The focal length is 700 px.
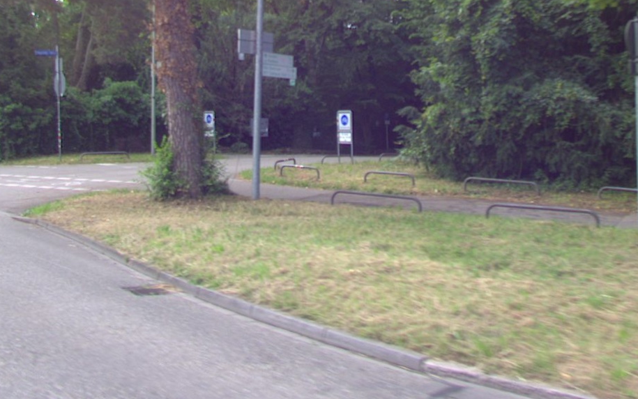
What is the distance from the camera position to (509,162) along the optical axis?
18.0 meters

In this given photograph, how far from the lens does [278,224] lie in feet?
35.2

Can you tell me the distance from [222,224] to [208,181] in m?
4.05

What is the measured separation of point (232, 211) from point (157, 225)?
2.45 m

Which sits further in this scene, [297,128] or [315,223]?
[297,128]

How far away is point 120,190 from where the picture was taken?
61.2 feet

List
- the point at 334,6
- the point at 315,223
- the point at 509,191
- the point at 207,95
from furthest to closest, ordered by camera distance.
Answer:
the point at 334,6, the point at 509,191, the point at 207,95, the point at 315,223

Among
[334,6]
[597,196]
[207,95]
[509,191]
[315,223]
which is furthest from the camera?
[334,6]

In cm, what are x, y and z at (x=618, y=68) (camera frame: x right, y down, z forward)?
(762, -325, 1763)

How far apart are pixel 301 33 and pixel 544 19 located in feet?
69.2

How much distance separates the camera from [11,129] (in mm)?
26327

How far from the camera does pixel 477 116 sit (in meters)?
18.2

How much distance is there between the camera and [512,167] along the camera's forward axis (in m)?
18.5

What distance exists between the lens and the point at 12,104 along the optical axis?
27088 millimetres

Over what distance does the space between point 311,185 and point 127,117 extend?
45.1 ft

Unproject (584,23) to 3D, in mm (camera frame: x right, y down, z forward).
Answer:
(6728, -4320, 17328)

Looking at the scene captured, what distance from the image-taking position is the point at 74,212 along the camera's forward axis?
13.9 meters

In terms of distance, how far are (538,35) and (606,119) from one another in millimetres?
3193

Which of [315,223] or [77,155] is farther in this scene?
[77,155]

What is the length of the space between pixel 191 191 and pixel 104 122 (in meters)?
16.2

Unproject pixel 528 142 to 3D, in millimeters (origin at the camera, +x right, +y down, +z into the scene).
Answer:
(5377, -1429, 17947)

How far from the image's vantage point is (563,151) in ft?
55.9

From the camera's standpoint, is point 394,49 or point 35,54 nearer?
point 35,54
